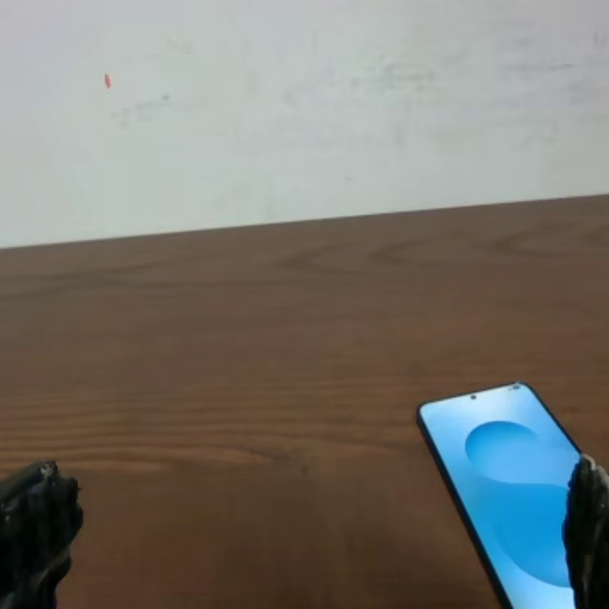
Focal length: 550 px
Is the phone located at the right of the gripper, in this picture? Yes
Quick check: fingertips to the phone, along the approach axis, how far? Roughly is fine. Estimated 165 mm.
